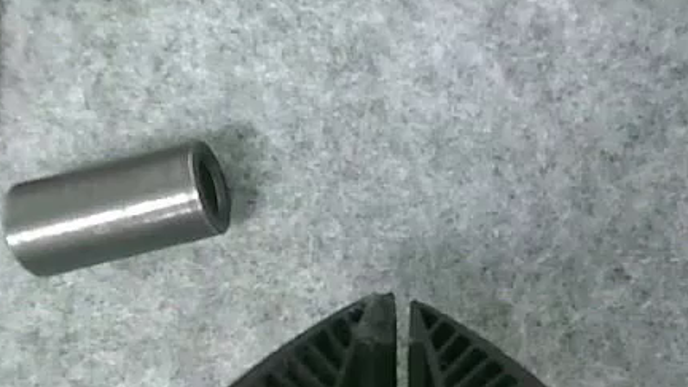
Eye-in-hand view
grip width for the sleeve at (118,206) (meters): 0.017
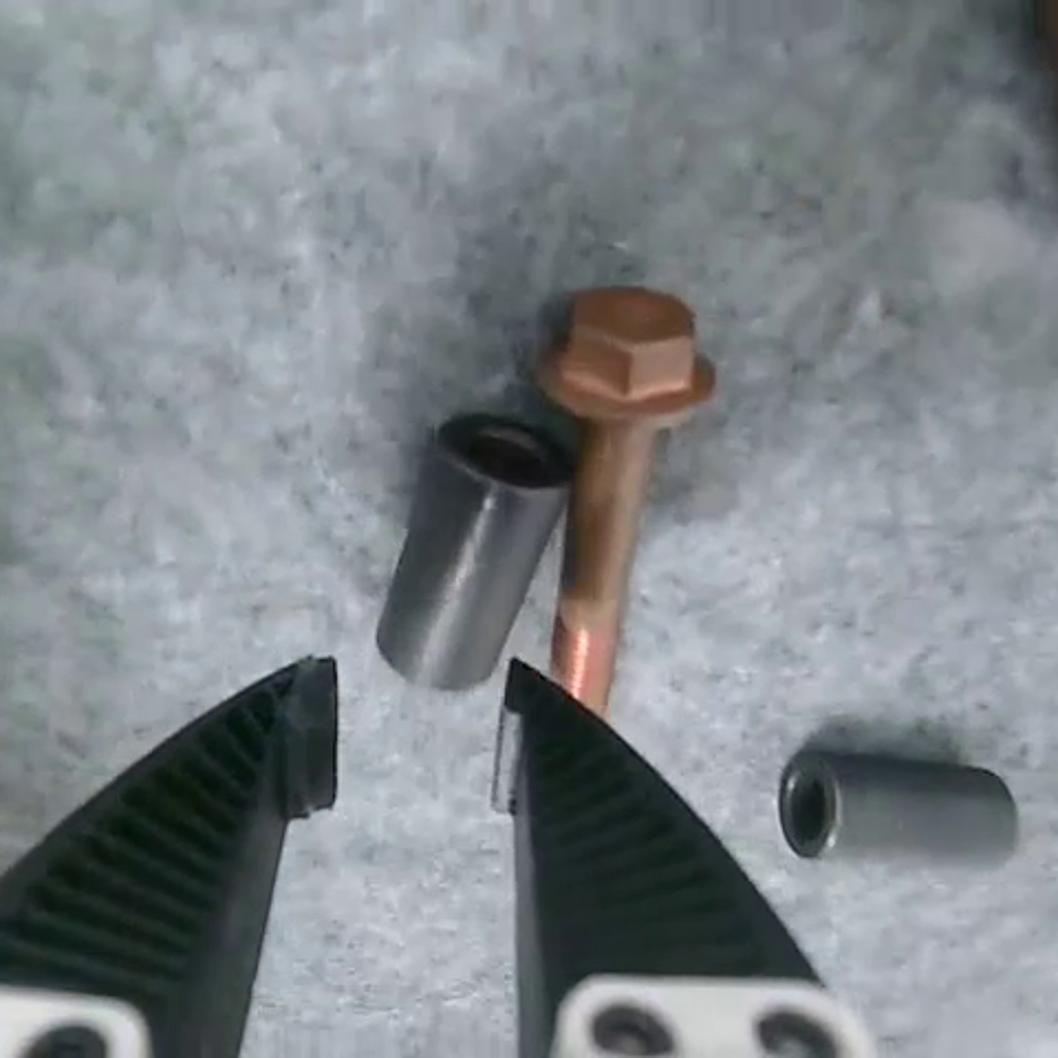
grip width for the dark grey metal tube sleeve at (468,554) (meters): 0.017
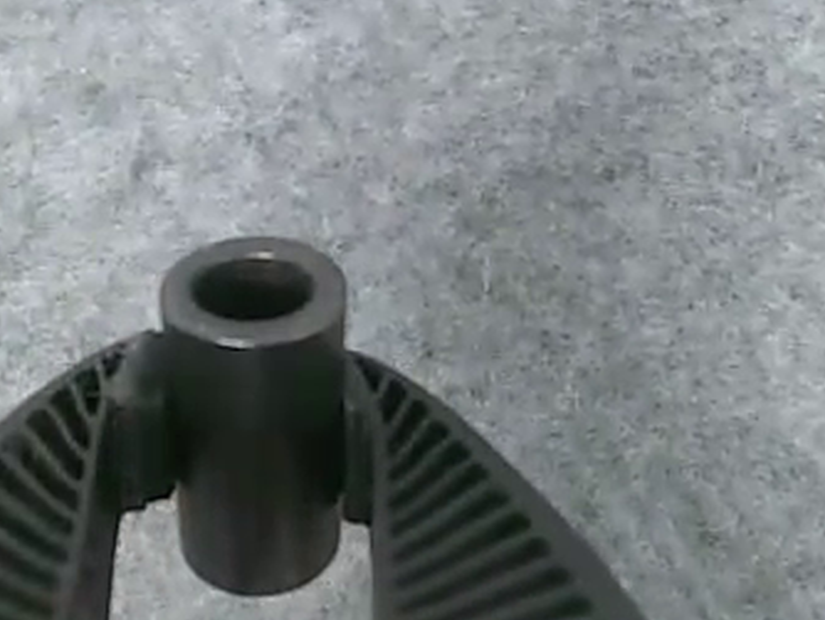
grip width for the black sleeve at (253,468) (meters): 0.025
